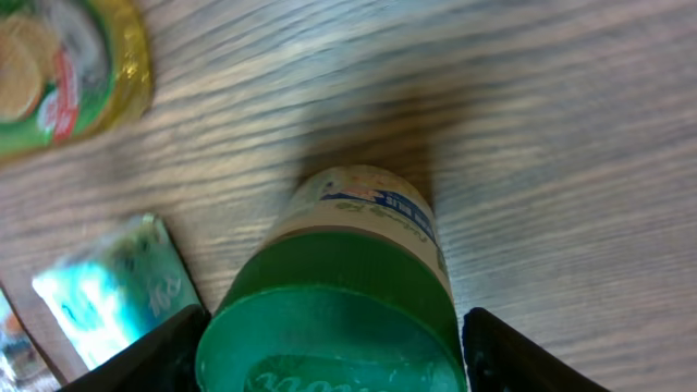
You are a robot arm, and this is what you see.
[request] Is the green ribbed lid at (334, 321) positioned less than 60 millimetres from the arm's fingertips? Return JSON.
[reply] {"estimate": true}
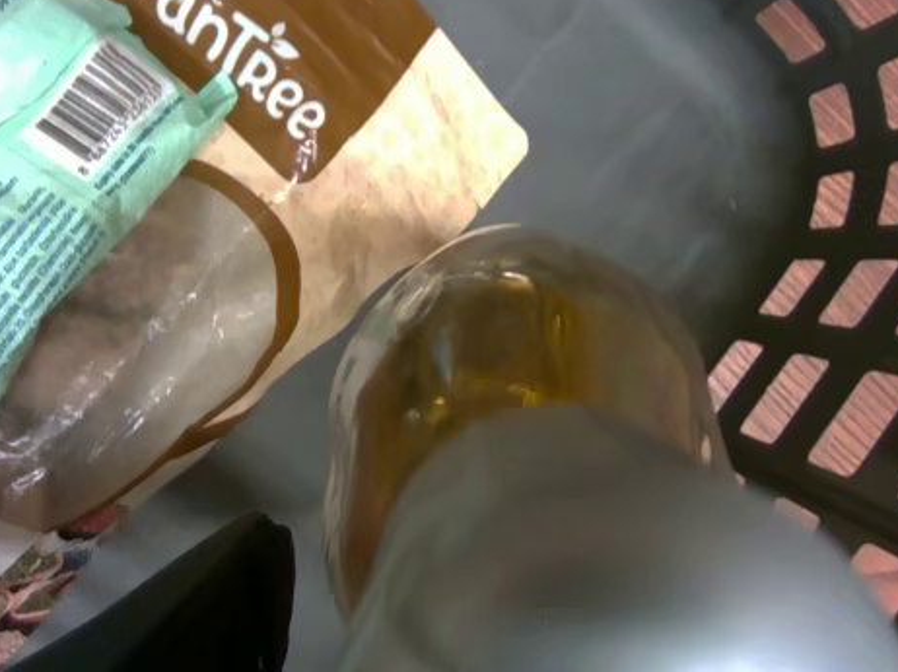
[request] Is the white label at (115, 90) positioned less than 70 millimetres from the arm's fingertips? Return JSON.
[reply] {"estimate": false}
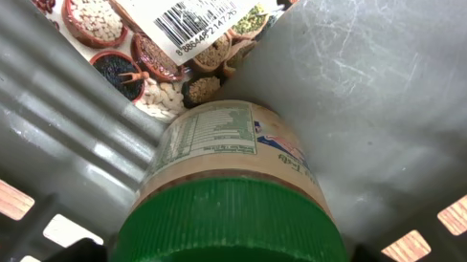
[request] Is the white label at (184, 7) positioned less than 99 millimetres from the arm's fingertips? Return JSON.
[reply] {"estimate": true}
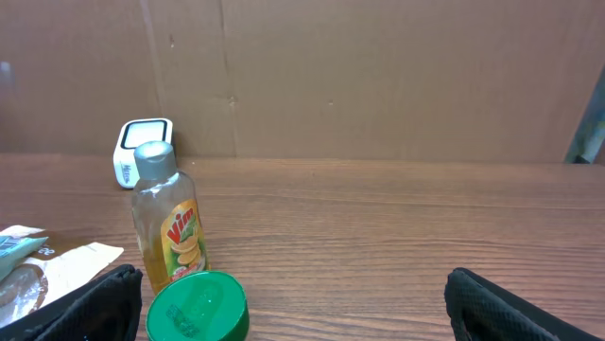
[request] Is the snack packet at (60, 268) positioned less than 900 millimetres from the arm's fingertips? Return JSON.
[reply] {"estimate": true}
